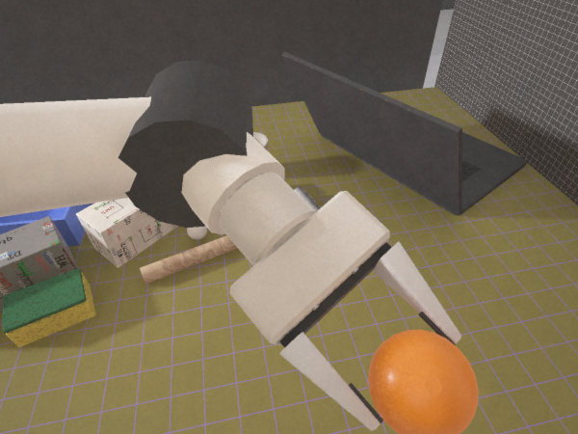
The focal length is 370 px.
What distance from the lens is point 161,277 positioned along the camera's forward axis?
54.5 cm

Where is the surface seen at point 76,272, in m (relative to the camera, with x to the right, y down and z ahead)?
(-0.290, 0.076, 0.516)

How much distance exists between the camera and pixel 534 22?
2.239 ft

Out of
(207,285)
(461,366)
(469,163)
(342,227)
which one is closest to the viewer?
(461,366)

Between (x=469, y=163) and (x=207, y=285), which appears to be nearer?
(x=207, y=285)

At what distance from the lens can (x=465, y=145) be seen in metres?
0.782

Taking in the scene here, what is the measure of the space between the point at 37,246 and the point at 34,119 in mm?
346

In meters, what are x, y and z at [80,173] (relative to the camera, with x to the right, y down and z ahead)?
(-0.134, -0.028, 0.242)

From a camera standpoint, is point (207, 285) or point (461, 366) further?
point (207, 285)

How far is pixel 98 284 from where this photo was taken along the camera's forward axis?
55.0 cm

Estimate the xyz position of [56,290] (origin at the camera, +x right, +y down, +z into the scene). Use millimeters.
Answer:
(-304, 96, 494)

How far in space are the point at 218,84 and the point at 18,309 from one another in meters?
0.403

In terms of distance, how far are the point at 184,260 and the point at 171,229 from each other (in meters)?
0.097

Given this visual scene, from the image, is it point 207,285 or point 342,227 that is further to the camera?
point 207,285

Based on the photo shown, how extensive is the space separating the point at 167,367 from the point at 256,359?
10.8cm

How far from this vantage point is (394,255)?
0.238m

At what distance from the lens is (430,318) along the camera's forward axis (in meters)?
0.236

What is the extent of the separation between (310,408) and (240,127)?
1.050ft

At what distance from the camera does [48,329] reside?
19.03 inches

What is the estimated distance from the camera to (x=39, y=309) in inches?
18.65

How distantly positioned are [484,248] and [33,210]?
0.586 m

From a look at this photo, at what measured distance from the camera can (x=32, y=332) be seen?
1.553ft

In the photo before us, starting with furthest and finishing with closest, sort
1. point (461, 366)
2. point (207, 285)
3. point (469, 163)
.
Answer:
point (469, 163)
point (207, 285)
point (461, 366)
